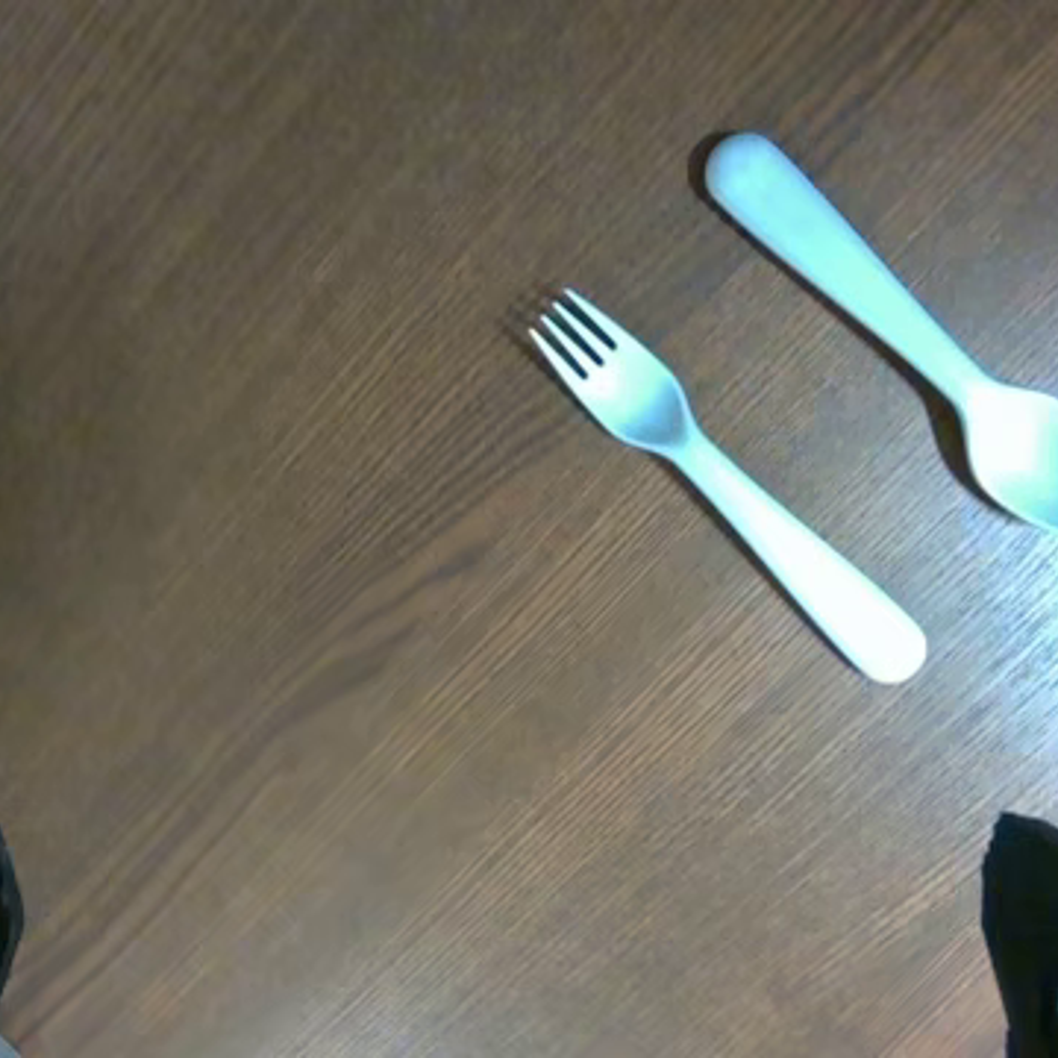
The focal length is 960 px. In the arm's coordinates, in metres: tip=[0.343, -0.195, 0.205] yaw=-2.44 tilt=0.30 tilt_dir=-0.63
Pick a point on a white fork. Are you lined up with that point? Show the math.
White fork: at (624, 386)
Where the gripper would land: (529, 544)
Error right in the picture ≈ 0.029 m
Error up in the picture ≈ 0.050 m
Picture right, in the arm's axes = (cos(yaw), sin(yaw)) = (cos(-2.44), sin(-2.44)) = (-0.764, -0.645)
Picture up, in the arm's axes = (-sin(yaw), cos(yaw)) = (0.645, -0.764)
Move = error right × picture right + error up × picture up = 0.029 × (-0.764, -0.645) + 0.050 × (0.645, -0.764) = (0.010, -0.057) m
Goal = tip + move = (0.343, -0.195) + (0.010, -0.057) = (0.353, -0.252) m
Distance to move = √(0.010² + (-0.057)²) = 0.058 m
Lined up (within 0.02 m)? 0.058 ≥ 0.02, so no
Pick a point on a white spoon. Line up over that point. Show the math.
White spoon: at (1044, 468)
Where the gripper would land: (529, 544)
Error right in the picture ≈ 0.155 m
Error up in the picture ≈ 0.026 m
Picture right, in the arm's axes = (cos(yaw), sin(yaw)) = (cos(-2.44), sin(-2.44)) = (-0.764, -0.645)
Picture up, in the arm's axes = (-sin(yaw), cos(yaw)) = (0.645, -0.764)
Move = error right × picture right + error up × picture up = 0.155 × (-0.764, -0.645) + 0.026 × (0.645, -0.764) = (-0.102, -0.120) m
Goal = tip + move = (0.343, -0.195) + (-0.102, -0.120) = (0.241, -0.315) m
Distance to move = √((-0.102)² + (-0.120)²) = 0.157 m
Already lined up (within 0.02 m)? 0.157 ≥ 0.02, so no
